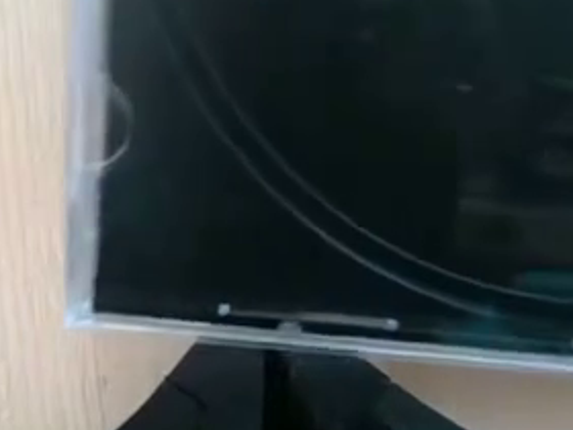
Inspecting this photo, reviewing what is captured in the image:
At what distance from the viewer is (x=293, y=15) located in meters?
0.079

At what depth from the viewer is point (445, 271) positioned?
7.9cm

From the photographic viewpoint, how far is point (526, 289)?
78mm

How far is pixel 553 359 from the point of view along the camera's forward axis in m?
0.078

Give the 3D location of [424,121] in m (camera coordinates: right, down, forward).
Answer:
(0.016, -0.011, 0.081)

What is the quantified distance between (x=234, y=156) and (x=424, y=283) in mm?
27

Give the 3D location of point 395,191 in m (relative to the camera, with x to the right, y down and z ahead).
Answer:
(0.012, -0.003, 0.080)

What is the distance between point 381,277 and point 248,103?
1.01 inches

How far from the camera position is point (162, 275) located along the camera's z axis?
76 millimetres

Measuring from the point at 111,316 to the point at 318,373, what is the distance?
0.025 meters

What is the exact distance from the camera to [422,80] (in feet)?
0.267

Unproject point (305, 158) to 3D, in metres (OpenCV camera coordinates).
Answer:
(0.002, -0.007, 0.080)

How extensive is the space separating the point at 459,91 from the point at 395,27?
11 mm

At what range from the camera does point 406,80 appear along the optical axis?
0.266ft

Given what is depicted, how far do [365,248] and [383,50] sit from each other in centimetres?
2.4

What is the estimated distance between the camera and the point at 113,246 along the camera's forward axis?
7.5cm

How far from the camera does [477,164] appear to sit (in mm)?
81
